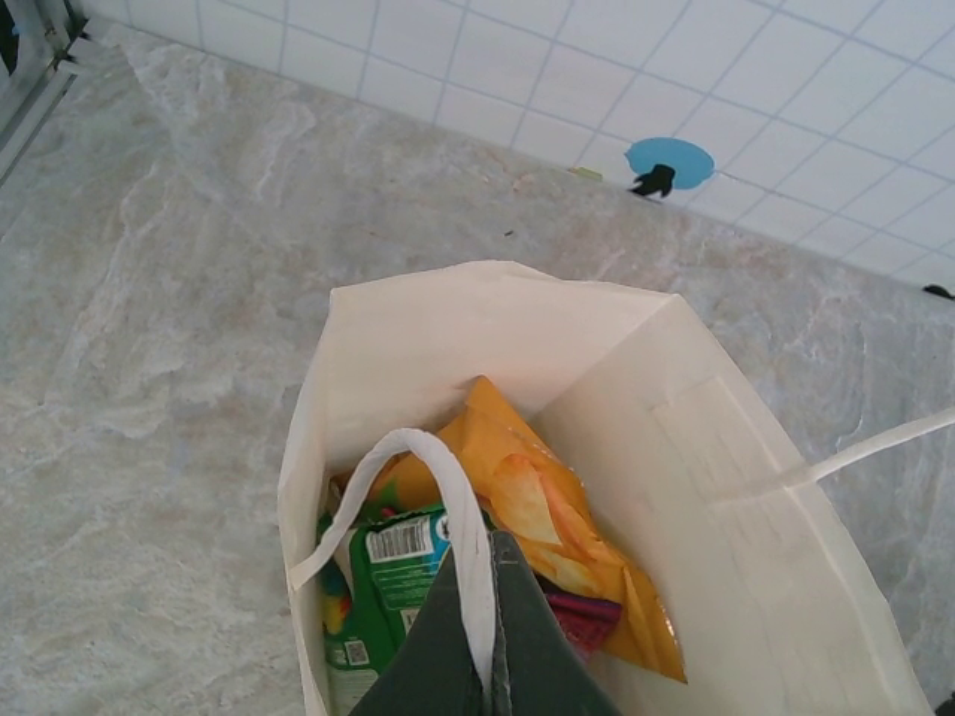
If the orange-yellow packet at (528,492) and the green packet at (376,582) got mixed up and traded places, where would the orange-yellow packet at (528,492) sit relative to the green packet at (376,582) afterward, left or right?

left

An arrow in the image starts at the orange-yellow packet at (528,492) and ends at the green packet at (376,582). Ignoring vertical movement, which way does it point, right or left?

left

